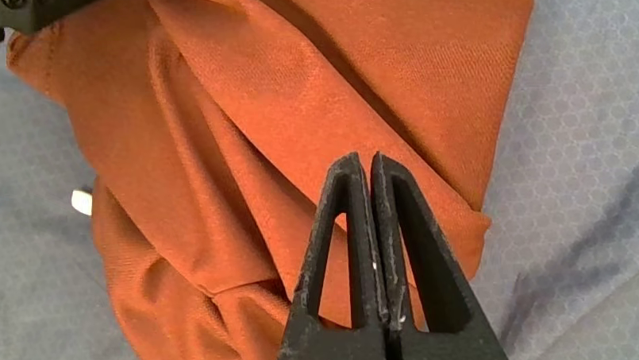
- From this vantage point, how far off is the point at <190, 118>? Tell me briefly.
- The depth of the point at <190, 118> is 206 mm.
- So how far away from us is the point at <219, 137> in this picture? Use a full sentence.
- The estimated depth of the point at <219, 137> from the camera is 201 mm.
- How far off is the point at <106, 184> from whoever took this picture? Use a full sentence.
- The camera is separated from the point at <106, 184> by 223 mm.
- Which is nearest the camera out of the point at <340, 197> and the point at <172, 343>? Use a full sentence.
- The point at <340, 197> and the point at <172, 343> differ in depth, and the closer of them is the point at <340, 197>.
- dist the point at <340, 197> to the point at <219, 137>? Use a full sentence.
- The direct distance between the point at <340, 197> and the point at <219, 137> works out to 102 mm.
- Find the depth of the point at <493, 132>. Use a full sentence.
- The camera is separated from the point at <493, 132> by 225 mm.
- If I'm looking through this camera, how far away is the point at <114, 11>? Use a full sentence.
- The photo places the point at <114, 11> at a depth of 208 mm.
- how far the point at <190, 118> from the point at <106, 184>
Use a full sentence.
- From the point at <190, 118> to the point at <106, 184> it is 52 mm.
